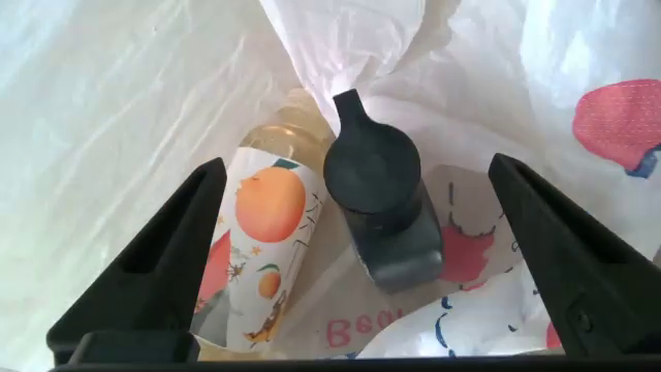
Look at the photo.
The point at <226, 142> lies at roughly 0.212 metres from the camera.
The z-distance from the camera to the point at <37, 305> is 0.187 metres.
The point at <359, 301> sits 0.204 metres from the camera.
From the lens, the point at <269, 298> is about 0.181 metres away.
